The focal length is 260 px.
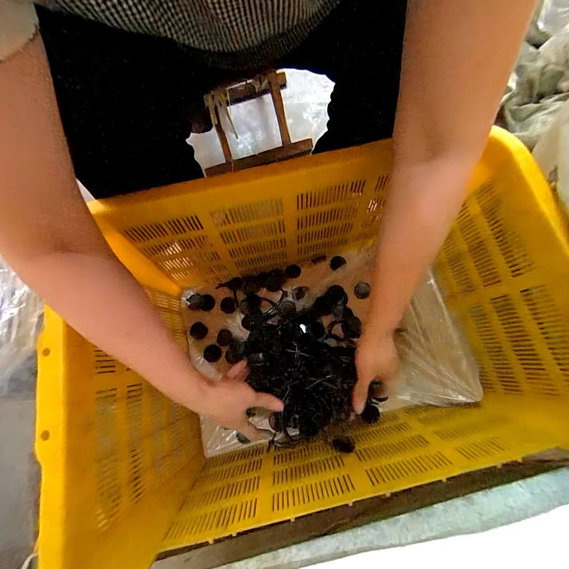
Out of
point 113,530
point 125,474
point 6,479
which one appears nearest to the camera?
point 113,530

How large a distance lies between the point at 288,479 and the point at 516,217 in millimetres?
485

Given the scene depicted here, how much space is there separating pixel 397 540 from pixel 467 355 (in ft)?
0.99

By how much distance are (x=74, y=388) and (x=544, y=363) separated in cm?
59.1

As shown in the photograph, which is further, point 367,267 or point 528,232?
point 367,267

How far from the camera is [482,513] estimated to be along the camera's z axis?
0.871ft

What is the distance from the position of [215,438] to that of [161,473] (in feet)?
0.40

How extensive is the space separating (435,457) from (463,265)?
0.968ft

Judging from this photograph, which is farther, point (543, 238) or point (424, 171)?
point (543, 238)

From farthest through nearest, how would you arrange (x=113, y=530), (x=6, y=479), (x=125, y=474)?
1. (x=6, y=479)
2. (x=125, y=474)
3. (x=113, y=530)

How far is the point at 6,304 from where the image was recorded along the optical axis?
0.869ft

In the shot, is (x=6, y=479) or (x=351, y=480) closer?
(x=351, y=480)

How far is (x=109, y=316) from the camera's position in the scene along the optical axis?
0.26 meters

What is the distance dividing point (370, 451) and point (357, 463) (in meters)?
0.04

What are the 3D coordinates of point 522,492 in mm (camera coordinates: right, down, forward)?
(256, 225, 276)

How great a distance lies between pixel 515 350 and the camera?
1.252 ft

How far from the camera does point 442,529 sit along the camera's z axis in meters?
0.26

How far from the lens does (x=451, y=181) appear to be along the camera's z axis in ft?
0.83

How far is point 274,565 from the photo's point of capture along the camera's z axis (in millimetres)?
261

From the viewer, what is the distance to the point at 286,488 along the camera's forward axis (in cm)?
34.7

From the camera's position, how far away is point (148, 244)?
401 mm

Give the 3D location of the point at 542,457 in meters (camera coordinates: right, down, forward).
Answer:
(0.394, 0.265, 0.392)

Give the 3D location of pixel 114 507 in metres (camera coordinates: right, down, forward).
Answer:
(-0.195, 0.255, 0.294)
